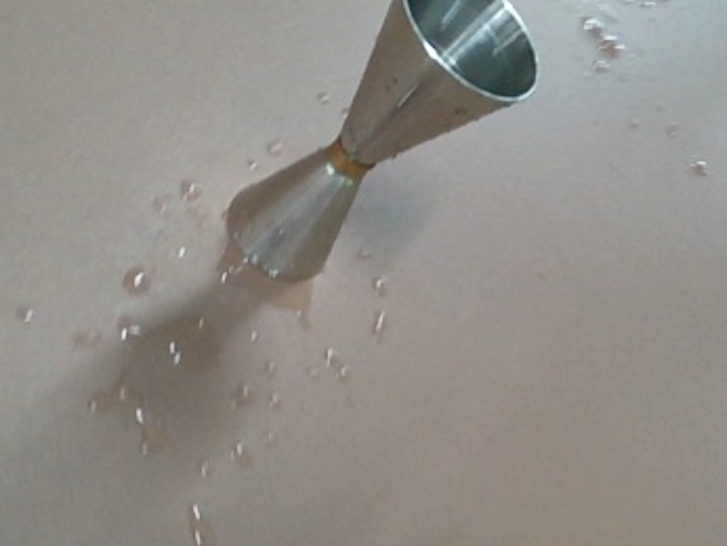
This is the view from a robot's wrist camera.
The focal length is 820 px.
- the spot at (106, 458) camera distance: 0.235 metres
- range to the spot at (442, 332): 0.330 metres
- the spot at (662, 431) range from camera: 0.377 metres
- point-to-point distance the spot at (162, 17)–the spot at (377, 316): 0.144 metres
- depth of the spot at (183, 328): 0.268 metres
- the spot at (162, 17) depth (from camera): 0.326 metres
